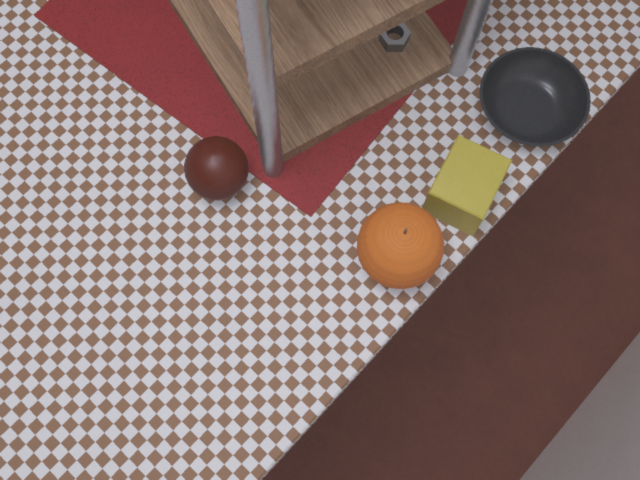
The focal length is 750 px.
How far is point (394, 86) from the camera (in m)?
0.705
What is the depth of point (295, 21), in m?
0.567
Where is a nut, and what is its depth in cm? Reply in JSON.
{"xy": [395, 44], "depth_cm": 70.3}
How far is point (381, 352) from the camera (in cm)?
140.1
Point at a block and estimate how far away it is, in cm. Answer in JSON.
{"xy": [466, 185], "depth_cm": 64.4}
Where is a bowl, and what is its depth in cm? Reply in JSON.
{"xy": [535, 96], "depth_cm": 72.0}
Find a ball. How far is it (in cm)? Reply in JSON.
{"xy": [216, 168], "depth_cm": 63.8}
